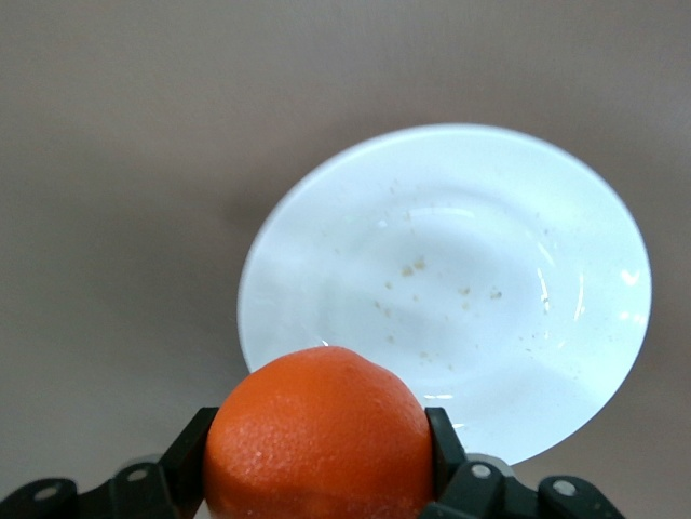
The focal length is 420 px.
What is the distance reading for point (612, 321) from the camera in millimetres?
235

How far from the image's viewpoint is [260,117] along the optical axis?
0.227 meters

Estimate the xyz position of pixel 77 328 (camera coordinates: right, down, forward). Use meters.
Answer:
(-0.186, 0.044, 0.284)

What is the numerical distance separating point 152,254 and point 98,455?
0.620 feet

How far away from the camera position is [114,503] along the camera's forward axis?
0.098 m

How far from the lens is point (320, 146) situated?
9.19 inches

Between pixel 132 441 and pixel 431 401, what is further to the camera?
pixel 132 441

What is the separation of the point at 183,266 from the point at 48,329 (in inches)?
4.43

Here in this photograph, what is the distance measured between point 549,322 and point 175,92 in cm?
25.1

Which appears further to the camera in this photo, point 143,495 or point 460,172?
point 460,172

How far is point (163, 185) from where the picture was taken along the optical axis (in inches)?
9.59

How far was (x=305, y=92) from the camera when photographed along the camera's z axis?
8.73 inches

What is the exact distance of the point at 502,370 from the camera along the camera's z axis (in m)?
0.269

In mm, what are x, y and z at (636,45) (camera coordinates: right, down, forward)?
(143, -109, 207)

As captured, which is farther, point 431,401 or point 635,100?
point 431,401

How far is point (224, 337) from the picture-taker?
0.284 metres

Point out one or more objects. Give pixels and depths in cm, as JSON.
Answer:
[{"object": "white plate", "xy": [454, 281], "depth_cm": 25.5}]

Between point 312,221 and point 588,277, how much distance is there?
158 mm
